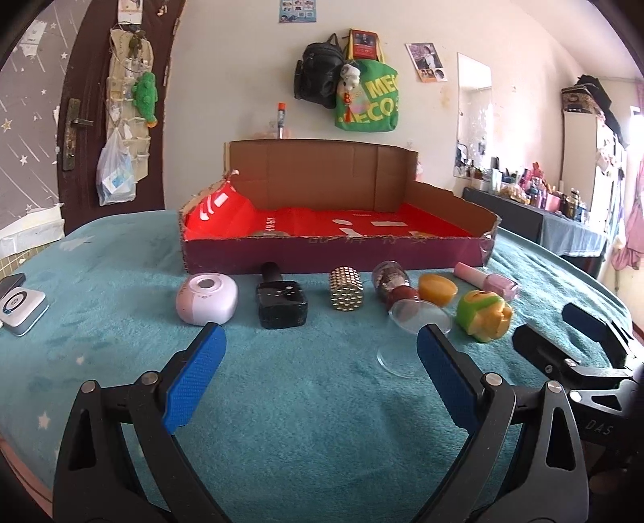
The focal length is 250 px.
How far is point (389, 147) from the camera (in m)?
0.441
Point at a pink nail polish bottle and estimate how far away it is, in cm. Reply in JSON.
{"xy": [506, 287], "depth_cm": 19.2}
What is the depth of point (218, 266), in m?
0.221
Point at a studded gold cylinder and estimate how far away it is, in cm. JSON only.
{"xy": [345, 284], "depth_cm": 18.1}
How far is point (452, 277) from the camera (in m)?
0.246
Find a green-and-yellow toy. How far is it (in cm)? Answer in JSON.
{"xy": [484, 315], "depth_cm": 14.1}
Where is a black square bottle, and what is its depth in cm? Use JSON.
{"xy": [282, 302], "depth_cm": 16.3}
